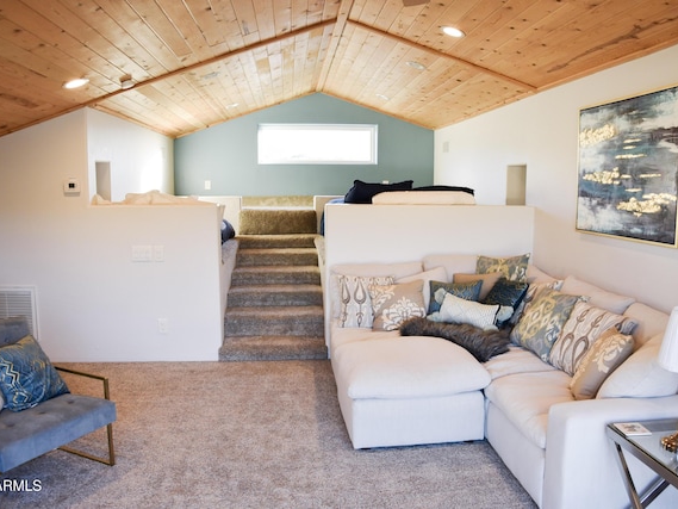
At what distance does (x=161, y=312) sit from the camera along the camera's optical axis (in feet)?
15.2

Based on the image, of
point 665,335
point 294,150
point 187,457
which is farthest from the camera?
point 294,150

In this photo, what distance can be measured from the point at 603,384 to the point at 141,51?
323cm

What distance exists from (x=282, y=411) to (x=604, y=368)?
191 cm

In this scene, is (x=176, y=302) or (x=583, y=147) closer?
(x=583, y=147)

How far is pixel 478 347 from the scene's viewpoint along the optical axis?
11.3ft

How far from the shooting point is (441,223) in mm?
4643

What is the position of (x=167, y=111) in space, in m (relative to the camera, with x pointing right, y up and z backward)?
(-1.73, 1.44, -5.74)

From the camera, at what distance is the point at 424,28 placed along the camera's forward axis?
405 centimetres

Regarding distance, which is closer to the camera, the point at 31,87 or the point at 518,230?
the point at 31,87

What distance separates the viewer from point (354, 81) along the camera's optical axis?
666 centimetres

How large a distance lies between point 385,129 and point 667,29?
5.20 meters

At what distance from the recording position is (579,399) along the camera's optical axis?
2.67 meters

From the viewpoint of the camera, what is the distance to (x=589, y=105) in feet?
12.5

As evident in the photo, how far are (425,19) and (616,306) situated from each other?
2.22m

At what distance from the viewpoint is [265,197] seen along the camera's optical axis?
7.87m

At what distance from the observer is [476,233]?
4.66 metres

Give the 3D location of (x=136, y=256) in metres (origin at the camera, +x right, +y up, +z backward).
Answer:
(-1.63, -0.02, -4.59)

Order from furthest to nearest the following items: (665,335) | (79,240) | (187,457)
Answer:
1. (79,240)
2. (187,457)
3. (665,335)

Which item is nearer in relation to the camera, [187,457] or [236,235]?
[187,457]

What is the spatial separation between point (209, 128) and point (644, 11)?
5.91 m

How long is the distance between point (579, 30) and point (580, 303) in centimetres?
156

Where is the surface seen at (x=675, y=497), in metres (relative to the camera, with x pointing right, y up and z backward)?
(1.39, -1.01, -2.36)
